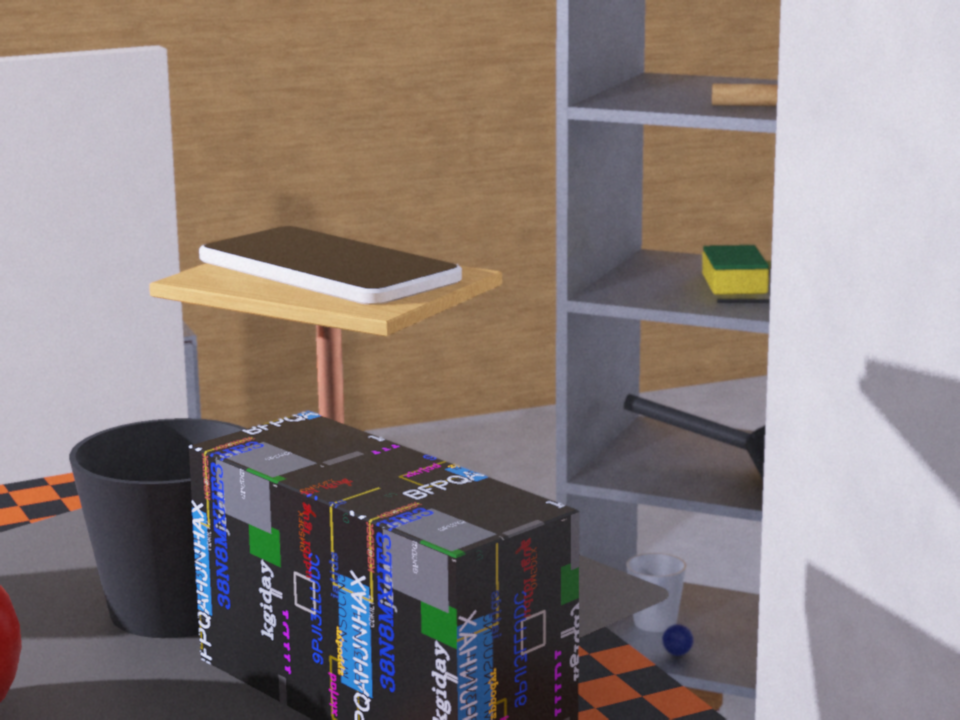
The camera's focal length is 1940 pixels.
Question: please estimate depth for pixel (347, 230)
A. 2.15m
B. 3.88m
Answer: B. 3.88m

Question: please estimate depth for the phone at (331, 264)
A. 0.50m
B. 1.01m
Answer: B. 1.01m

Question: please estimate depth for pixel (276, 172)
A. 3.79m
B. 2.10m
Answer: A. 3.79m

Question: please estimate depth for the box at (381, 578)
A. 3.16m
B. 0.38m
C. 0.76m
D. 1.55m
Answer: C. 0.76m

Question: please estimate depth for the cup at (144, 520)
A. 1.84m
B. 0.87m
Answer: B. 0.87m

Question: please estimate depth for pixel (417, 445)
A. 14.37m
B. 3.93m
C. 7.51m
D. 27.49m
Answer: B. 3.93m

Question: Does pixel (564, 319) fall at a range of less than 1m from the camera?
A. Yes
B. No
Answer: B. No

Question: How much distance separates the camera from pixel (709, 83)?
A. 3.46m
B. 2.40m
Answer: B. 2.40m

